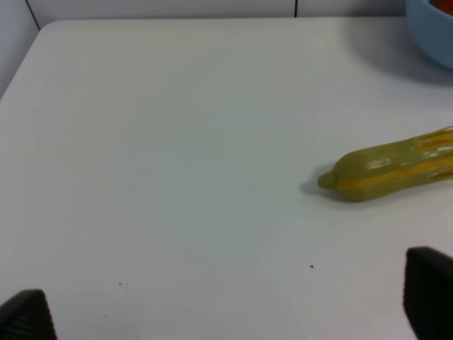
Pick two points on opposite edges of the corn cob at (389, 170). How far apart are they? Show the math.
Physical size: about 4.0 cm
Endpoints: (383, 145), (395, 191)
Size in the image = sqrt((395 - 383)^2 + (191 - 145)^2) = 48 px
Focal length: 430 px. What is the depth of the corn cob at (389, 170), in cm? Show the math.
Distance = focal length * physical size / size in the image = 430 * 4.0 / 48 = 35.8 cm
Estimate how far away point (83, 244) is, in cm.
36.6
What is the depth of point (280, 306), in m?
0.324
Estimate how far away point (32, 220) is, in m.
0.384
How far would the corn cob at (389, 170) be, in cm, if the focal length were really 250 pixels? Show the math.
Distance = focal length * physical size / size in the image = 250 * 4.0 / 48 = 20.8 cm
